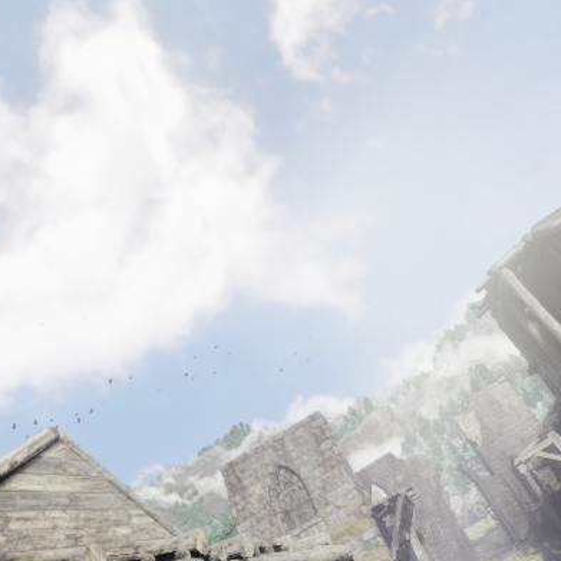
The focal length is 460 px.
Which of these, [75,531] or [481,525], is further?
[481,525]

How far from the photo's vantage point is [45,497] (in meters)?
9.80

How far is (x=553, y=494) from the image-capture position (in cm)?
3178

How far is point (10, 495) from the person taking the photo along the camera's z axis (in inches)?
363

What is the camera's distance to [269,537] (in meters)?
23.5

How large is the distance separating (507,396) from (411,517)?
2338 cm

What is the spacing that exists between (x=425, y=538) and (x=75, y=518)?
77.1 ft

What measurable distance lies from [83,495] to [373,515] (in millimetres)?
17108

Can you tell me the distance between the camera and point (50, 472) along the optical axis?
10230 millimetres

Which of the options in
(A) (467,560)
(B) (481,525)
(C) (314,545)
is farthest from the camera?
(B) (481,525)

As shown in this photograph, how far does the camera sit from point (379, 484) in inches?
1784

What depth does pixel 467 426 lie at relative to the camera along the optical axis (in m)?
50.1

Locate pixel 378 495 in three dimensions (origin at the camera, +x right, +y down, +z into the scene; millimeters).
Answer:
(15237, 32653, 75557)

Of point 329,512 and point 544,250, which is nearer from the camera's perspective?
point 544,250

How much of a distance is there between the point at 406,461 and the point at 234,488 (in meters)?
25.9

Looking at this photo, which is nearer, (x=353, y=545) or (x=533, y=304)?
(x=533, y=304)

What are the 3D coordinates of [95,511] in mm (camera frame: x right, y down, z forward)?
(-3973, 4866, 10602)

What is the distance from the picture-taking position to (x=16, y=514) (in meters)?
9.13

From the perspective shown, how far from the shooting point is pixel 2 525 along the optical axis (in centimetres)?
879

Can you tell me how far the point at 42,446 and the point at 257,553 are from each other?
16.7ft

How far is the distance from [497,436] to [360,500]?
26.5 metres

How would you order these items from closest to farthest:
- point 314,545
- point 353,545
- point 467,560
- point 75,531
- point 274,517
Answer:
1. point 75,531
2. point 314,545
3. point 353,545
4. point 274,517
5. point 467,560

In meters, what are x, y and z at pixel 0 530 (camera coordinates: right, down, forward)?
(-4.92, 4.30, 8.73)
